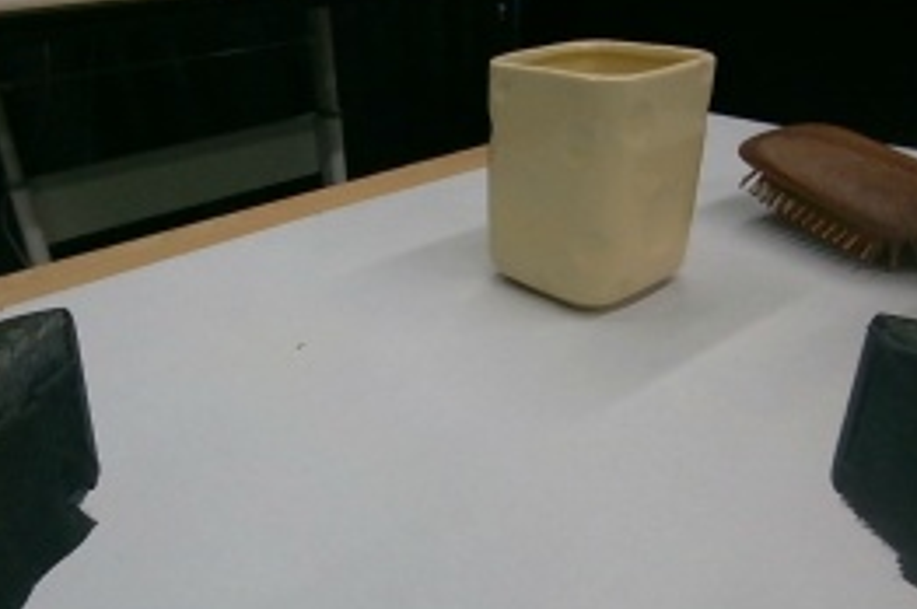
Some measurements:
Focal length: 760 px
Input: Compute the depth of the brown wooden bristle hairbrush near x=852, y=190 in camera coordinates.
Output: Approx. 0.394 m.
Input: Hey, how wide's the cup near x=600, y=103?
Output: Approx. 0.097 m.
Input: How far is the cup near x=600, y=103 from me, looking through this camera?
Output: Approx. 0.313 m.
